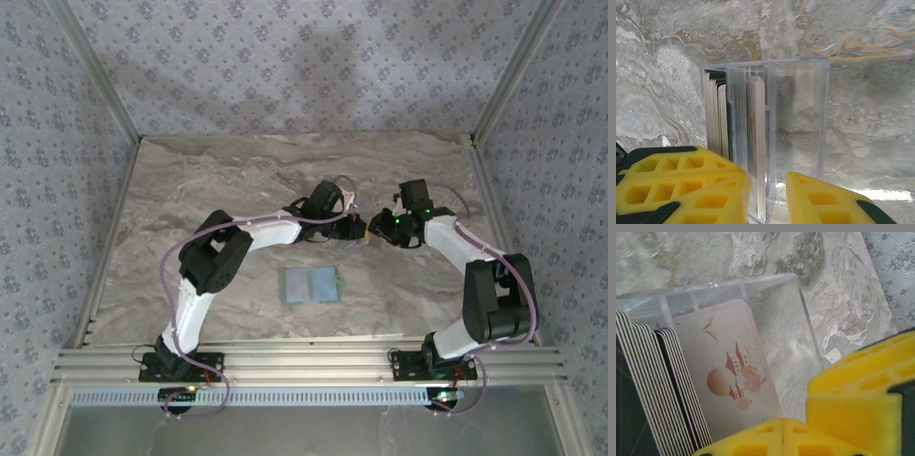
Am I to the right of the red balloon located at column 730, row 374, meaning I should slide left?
yes
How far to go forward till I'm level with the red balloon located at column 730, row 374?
about 0.061 metres
